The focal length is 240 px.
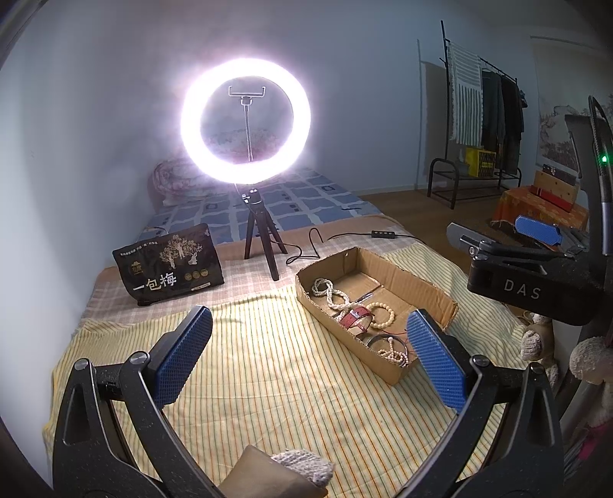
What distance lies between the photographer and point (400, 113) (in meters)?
1.775

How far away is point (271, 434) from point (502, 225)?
1848mm

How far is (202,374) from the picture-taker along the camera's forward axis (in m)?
0.306

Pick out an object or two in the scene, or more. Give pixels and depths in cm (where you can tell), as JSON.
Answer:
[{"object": "shallow cardboard box", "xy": [433, 293], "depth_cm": 37.0}, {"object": "black printed bag", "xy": [169, 266], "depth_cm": 45.1}, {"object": "tripod", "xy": [245, 123]}]

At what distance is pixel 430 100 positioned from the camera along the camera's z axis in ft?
5.791

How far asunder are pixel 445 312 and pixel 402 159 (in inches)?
77.77

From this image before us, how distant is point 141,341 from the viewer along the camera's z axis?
1.133ft

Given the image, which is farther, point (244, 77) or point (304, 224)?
point (304, 224)

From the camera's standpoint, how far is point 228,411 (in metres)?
0.253

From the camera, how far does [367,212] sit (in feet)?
2.856

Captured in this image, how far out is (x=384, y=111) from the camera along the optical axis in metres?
1.730

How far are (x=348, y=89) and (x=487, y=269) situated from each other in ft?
6.353

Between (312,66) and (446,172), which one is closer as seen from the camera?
(312,66)

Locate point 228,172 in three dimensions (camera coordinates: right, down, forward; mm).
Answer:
(-158, -138, 441)

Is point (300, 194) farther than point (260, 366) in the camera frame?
Yes

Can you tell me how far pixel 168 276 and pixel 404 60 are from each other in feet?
7.687

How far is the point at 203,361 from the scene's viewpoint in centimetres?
33.0

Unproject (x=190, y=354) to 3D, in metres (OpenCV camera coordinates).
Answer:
(-0.047, 0.046, 0.080)
